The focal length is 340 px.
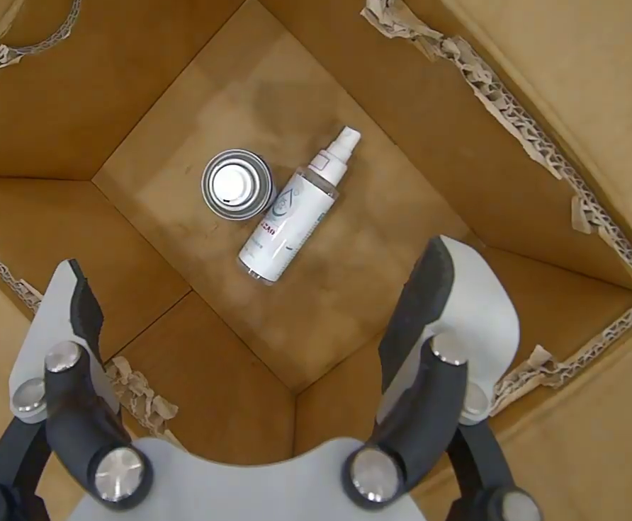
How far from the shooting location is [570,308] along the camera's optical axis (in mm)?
194

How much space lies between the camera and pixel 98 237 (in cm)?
24.5

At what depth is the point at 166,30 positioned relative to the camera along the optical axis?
0.706ft

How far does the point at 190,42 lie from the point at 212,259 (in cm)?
18.8

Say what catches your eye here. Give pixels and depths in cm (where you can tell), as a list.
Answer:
- white spray bottle [289, 209]: 26.5 cm
- silver can [235, 185]

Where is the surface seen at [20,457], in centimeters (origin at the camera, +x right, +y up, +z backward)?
(-6.1, -4.2, -6.5)

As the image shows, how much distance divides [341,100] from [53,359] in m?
0.272

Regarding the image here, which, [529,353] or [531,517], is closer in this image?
[531,517]

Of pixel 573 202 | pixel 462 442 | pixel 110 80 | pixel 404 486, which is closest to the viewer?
pixel 404 486

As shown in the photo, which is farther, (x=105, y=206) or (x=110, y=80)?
(x=105, y=206)

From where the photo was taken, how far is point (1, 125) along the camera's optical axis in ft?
0.544

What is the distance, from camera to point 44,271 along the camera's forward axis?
18.2cm

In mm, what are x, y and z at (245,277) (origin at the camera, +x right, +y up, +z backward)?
(-66, -18, -313)

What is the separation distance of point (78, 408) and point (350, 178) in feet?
0.864

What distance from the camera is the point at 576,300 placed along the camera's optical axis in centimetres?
19.5

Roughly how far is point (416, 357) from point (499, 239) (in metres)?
0.224

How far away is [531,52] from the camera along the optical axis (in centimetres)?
12.9

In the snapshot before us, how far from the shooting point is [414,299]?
98mm
